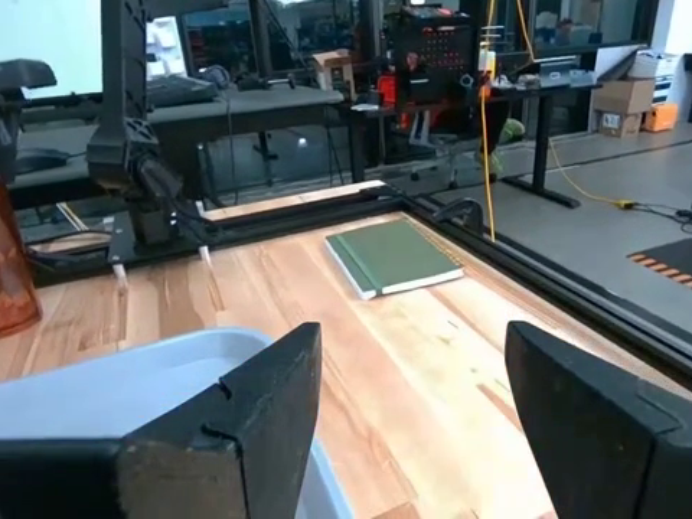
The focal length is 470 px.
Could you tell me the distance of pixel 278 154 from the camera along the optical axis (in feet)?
12.533

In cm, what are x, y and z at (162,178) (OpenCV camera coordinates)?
(-22.9, -10.2, 60.5)

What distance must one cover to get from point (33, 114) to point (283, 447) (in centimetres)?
303.0

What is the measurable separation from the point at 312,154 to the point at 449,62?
166.6 centimetres

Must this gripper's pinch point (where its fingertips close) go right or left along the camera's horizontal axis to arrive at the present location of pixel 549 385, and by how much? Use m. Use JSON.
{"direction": "right", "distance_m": 0.019}

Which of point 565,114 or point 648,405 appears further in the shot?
point 565,114

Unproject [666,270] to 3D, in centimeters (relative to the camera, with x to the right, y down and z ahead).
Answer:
(160.4, 5.4, 223.8)

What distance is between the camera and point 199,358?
1.424 ft

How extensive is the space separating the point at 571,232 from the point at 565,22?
2.939 metres

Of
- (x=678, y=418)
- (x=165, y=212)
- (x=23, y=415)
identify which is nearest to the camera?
(x=678, y=418)

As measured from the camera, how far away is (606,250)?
2.484 m

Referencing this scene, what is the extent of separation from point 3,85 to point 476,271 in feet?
1.605

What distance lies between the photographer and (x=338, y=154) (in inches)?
143.90

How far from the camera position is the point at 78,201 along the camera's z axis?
919mm

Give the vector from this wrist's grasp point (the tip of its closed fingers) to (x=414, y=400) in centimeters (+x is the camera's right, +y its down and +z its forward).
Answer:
(3.7, 9.2, 26.1)

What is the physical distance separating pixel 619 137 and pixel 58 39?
484.3 centimetres

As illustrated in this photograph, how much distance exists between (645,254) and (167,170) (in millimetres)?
2569

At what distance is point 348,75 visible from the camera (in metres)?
2.629

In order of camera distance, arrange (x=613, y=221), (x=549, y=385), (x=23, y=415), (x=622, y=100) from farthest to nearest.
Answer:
(x=622, y=100) → (x=613, y=221) → (x=23, y=415) → (x=549, y=385)

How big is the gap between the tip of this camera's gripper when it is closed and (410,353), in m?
0.322

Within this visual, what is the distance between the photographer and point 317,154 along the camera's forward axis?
12.352 feet

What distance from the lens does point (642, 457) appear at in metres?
0.058

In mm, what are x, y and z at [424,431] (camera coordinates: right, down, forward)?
(58, 125, 339)

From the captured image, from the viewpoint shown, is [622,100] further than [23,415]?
Yes

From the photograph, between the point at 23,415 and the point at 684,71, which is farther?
the point at 684,71

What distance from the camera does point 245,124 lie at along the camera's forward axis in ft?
3.389

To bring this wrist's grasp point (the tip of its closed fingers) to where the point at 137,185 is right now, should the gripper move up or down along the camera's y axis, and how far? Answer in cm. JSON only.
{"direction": "up", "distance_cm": 11.1}
